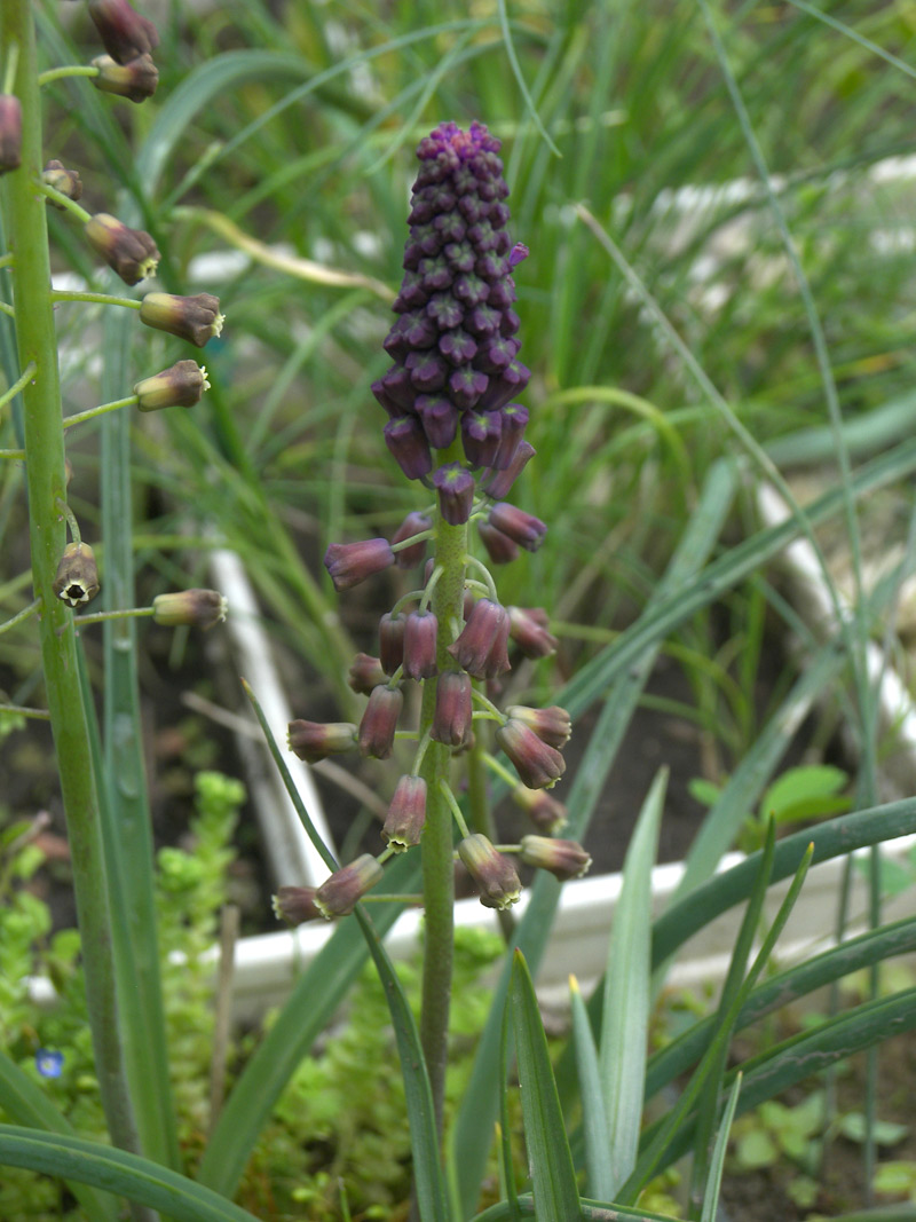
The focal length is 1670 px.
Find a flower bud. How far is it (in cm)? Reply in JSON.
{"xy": [183, 315], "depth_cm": 24.5}
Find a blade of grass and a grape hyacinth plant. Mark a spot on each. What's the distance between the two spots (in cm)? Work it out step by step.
Blade of grass: at (630, 992), depth: about 29.3 cm
Grape hyacinth plant: at (453, 584), depth: about 25.6 cm
Gap across the image: about 7.7 cm
Depth gap = 29.3 - 25.6 = 3.7 cm
Distance = sqrt(gap across the image^2 + depth gap^2) = sqrt(7.7^2 + 3.7^2) = 8.5 cm
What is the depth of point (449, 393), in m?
0.24
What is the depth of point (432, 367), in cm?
24.1
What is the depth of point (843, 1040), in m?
0.27
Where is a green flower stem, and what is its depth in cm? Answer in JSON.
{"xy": [440, 818], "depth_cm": 26.4}
